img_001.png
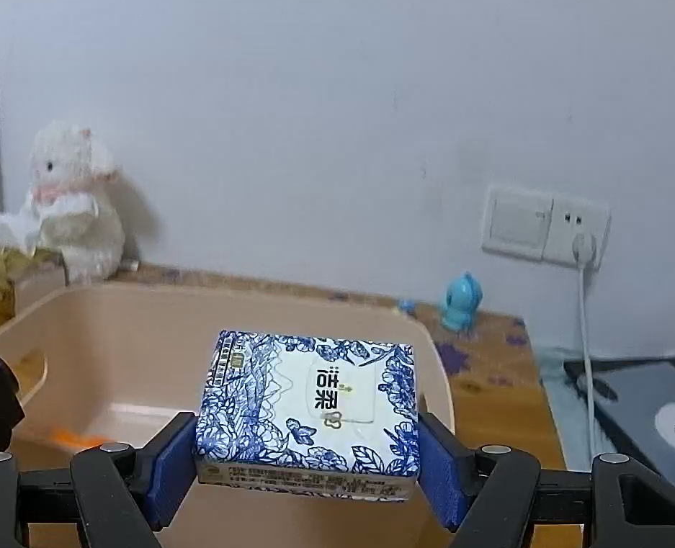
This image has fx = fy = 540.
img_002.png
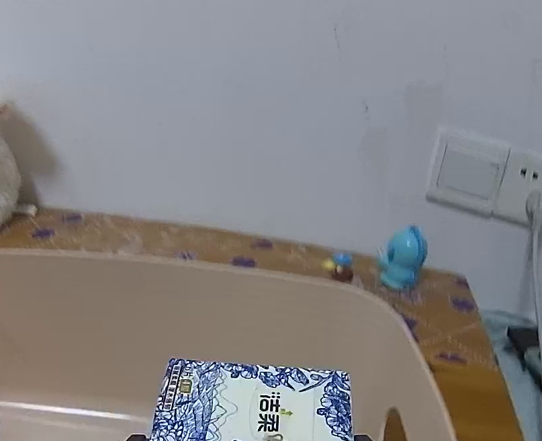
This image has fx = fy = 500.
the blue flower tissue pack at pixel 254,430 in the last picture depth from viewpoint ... 12.7cm
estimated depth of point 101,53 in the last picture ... 56.3cm
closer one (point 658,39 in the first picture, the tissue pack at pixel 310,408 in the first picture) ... The tissue pack at pixel 310,408 in the first picture
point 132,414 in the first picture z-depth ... 43.5cm
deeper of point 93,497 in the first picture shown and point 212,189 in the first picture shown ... Point 212,189 in the first picture shown
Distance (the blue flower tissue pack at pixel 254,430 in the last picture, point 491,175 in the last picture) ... 51.9cm
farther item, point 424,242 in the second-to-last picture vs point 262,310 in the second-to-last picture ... Point 424,242 in the second-to-last picture
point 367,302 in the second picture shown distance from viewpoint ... 26.9cm
